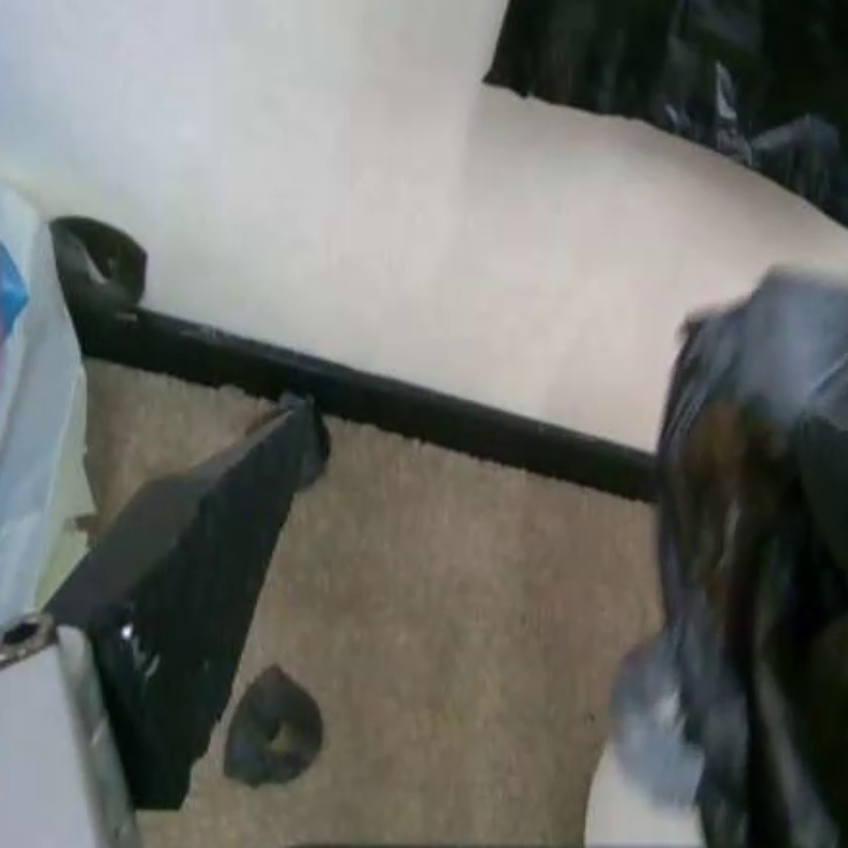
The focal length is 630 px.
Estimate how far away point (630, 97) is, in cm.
34.1
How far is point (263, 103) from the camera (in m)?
0.388
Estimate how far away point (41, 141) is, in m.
0.405
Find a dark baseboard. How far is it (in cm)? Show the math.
Location: (149, 342)
Edges: (356, 422), (368, 376)
Span in pixels = √((368 - 356)² + (422 - 376)²) = 48 px
Real span ≈ 3.9 cm
Depth = focal length · real span / span in pixels = 630 · 3.9 / 48 = 51.2 cm
